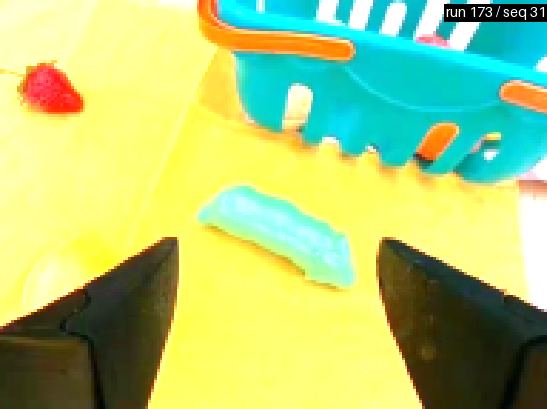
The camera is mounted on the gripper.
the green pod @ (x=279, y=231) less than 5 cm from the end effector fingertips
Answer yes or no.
No
